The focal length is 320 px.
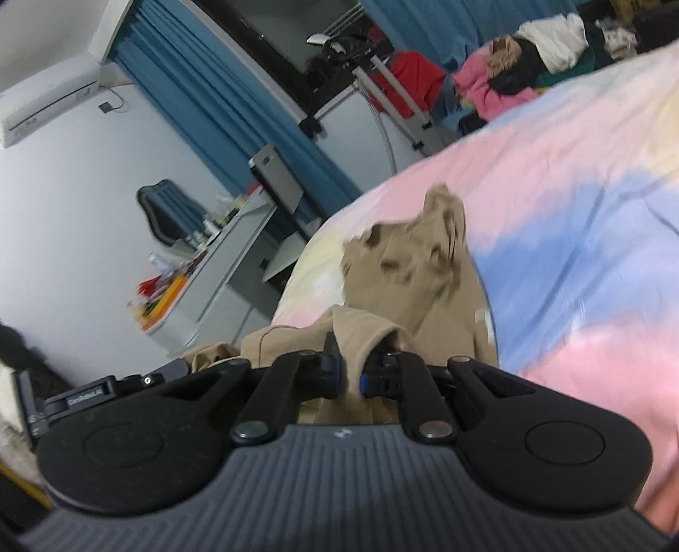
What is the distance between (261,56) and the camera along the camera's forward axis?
5.666 feet

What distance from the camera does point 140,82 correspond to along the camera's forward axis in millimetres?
1650

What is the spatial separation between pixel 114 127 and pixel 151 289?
1201mm

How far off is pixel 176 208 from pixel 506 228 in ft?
5.997

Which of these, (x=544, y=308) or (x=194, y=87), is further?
(x=194, y=87)

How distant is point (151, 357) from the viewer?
4.102 feet

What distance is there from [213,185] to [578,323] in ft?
7.140

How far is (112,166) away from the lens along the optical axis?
56.63 inches

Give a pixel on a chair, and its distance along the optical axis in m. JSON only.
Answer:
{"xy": [282, 182], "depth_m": 1.563}

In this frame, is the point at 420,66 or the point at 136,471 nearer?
the point at 136,471

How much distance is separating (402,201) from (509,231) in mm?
292

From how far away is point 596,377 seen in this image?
19.6cm

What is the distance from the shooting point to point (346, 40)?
39.56 inches

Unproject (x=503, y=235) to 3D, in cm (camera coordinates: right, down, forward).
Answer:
(21.5, -4.0, 39.1)

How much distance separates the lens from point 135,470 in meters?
0.040

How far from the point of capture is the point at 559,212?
0.339 m

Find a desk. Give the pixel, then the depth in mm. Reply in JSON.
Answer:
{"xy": [221, 263], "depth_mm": 1389}

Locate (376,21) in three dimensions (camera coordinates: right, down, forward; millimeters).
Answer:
(154, -1210, 1223)

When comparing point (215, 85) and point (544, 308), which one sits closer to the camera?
point (544, 308)
